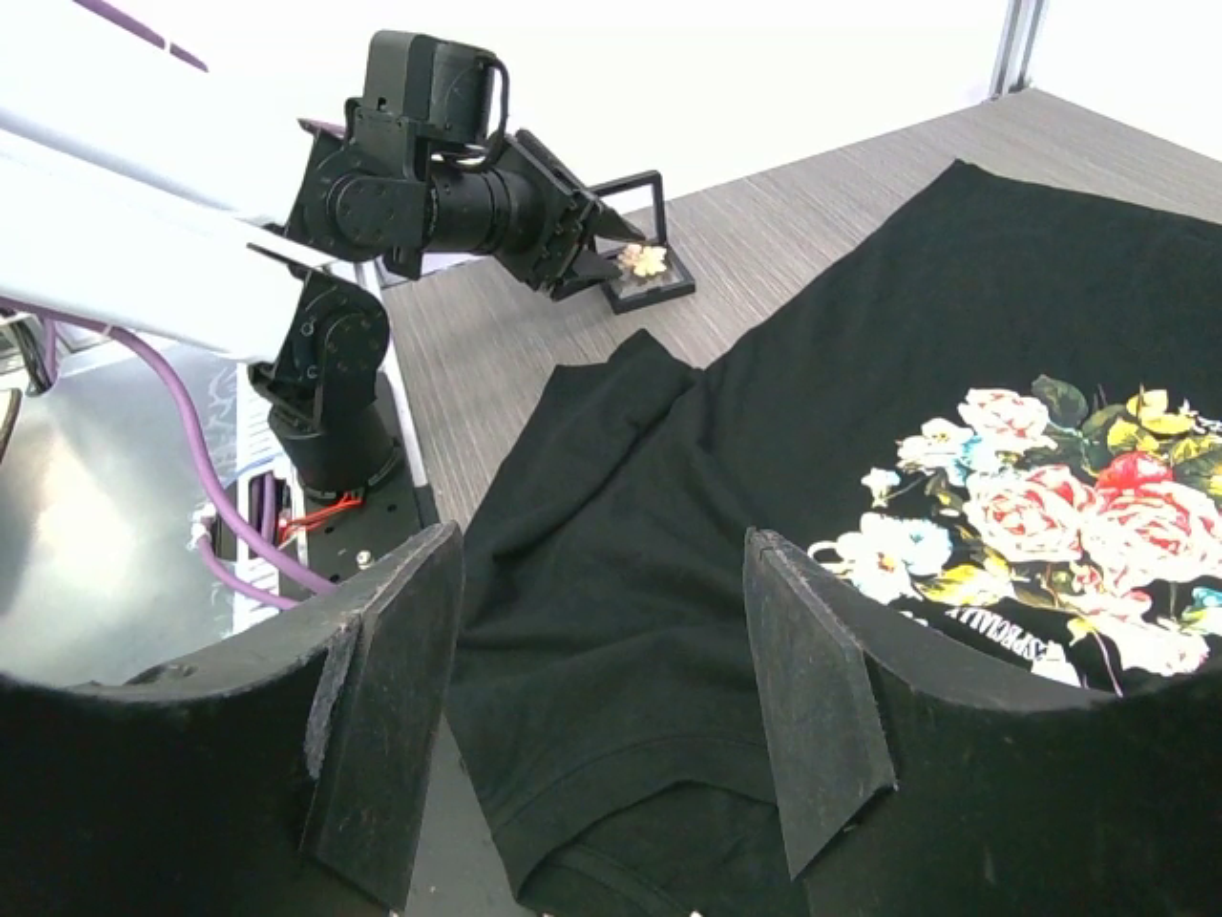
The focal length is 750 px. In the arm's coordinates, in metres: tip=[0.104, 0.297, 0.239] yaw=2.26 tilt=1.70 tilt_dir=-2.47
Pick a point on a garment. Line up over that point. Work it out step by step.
Garment: pixel (913, 421)
Going straight down, the gripper lands at: (689, 900)
Gap right in the picture ≈ 0.158 m
Gap up in the picture ≈ 0.260 m
Picture right, in the arm's axes = (cos(yaw), sin(yaw)) = (cos(2.26), sin(2.26)) = (-0.636, 0.772)
Picture up, in the arm's axes = (-sin(yaw), cos(yaw)) = (-0.772, -0.636)
Move = gap right * picture right + gap up * picture up = 0.158 * (-0.636, 0.772) + 0.260 * (-0.772, -0.636) = (-0.301, -0.043) m
Goal = tip + move = (0.104, 0.297) + (-0.301, -0.043) = (-0.197, 0.254) m
Distance to move = sqrt((-0.301)^2 + (-0.043)^2) = 0.304 m
Lined up before moving (within 0.02 m)? 0.304 >= 0.02, so no
